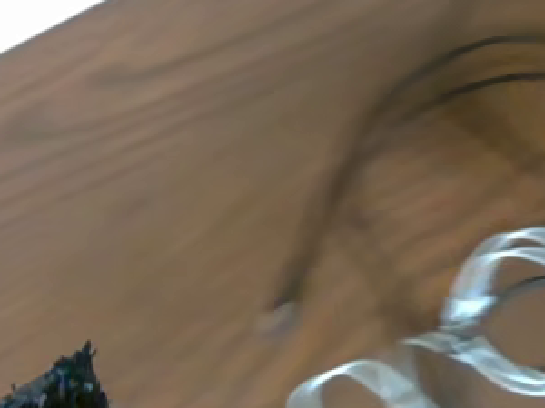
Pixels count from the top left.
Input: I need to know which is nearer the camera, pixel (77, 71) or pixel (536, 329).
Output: Pixel (536, 329).
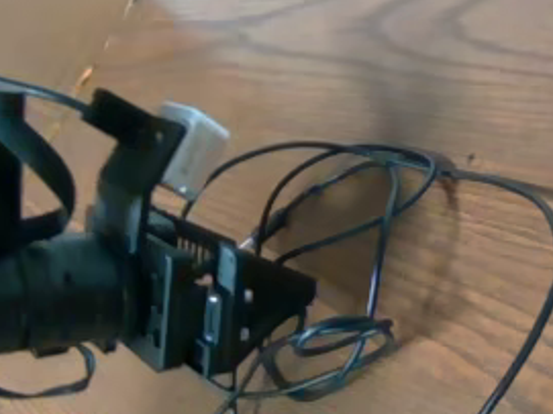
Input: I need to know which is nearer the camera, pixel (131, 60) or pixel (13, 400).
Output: Pixel (13, 400).
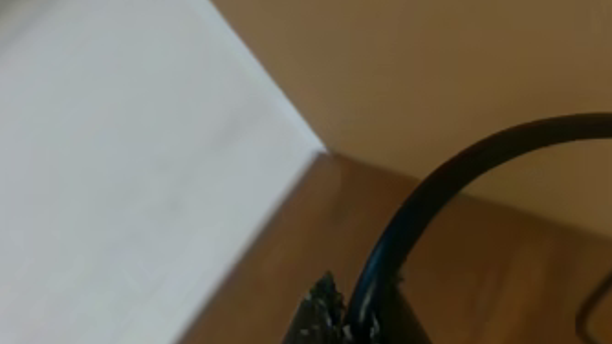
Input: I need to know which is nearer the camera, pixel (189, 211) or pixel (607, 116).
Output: Pixel (607, 116).
